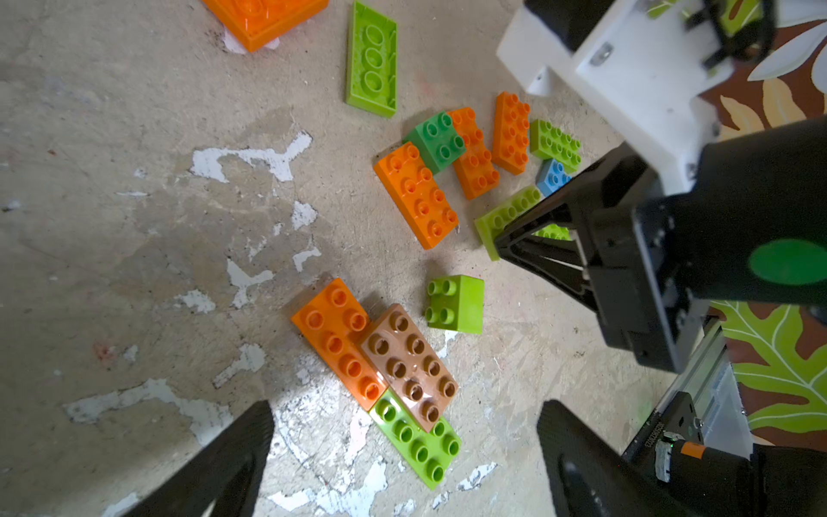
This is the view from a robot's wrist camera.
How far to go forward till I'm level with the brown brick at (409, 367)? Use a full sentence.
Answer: Looking down the gripper's axis, the fingertips are behind the brown brick at (409, 367) by 5.6 cm.
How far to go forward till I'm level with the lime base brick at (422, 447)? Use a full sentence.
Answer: Looking down the gripper's axis, the fingertips are behind the lime base brick at (422, 447) by 3.9 cm.
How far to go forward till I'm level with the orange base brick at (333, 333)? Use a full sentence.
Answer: Looking down the gripper's axis, the fingertips are behind the orange base brick at (333, 333) by 5.6 cm.
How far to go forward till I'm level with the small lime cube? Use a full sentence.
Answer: Looking down the gripper's axis, the fingertips are behind the small lime cube by 7.8 cm.
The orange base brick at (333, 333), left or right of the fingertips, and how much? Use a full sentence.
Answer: The lateral move that lines the hand up with the orange base brick at (333, 333) is 4.0 cm to the left.
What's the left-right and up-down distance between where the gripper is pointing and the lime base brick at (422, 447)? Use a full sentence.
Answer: The lateral and vertical move bringing the gripper in line with the lime base brick at (422, 447) is 0.7 cm to the right and 8.1 cm down.
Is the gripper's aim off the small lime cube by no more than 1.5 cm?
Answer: No
